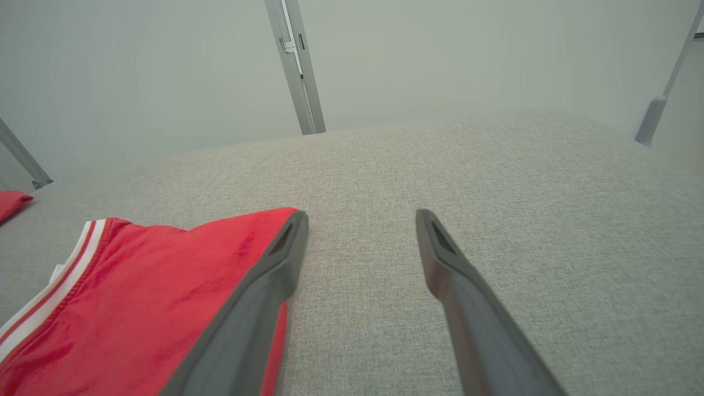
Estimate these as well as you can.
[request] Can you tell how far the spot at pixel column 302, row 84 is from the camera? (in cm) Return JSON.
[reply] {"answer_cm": 75.1}
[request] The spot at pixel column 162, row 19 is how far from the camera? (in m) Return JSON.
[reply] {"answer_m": 0.659}
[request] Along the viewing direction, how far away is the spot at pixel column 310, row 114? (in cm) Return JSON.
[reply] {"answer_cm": 80.4}
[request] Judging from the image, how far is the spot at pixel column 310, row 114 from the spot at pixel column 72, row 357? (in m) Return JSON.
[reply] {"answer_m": 0.727}
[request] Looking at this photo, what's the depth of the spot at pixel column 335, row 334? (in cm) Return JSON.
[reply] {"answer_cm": 18.3}
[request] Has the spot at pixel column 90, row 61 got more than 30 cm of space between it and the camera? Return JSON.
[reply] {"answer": true}
